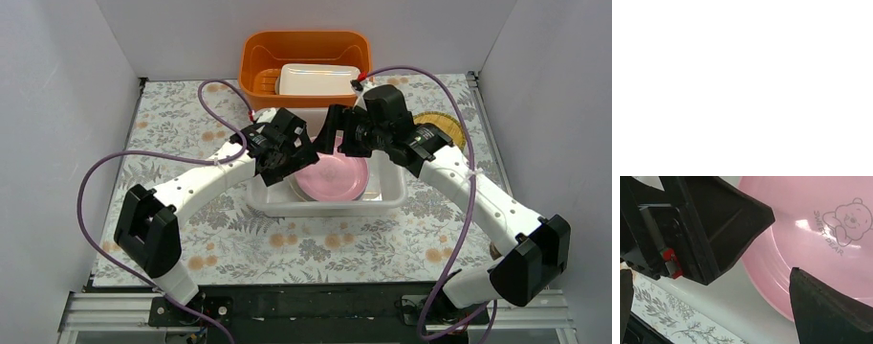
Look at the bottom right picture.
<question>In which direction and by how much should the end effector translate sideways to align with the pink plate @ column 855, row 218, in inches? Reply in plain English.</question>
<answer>Seen from the wrist camera, the pink plate @ column 855, row 218 is offset from the fingertips by 4.7 in to the right.</answer>
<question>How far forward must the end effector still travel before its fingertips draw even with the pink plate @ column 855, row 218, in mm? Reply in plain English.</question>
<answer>The pink plate @ column 855, row 218 lies ahead of the gripper tips, along the gripper axis, by 98 mm.</answer>
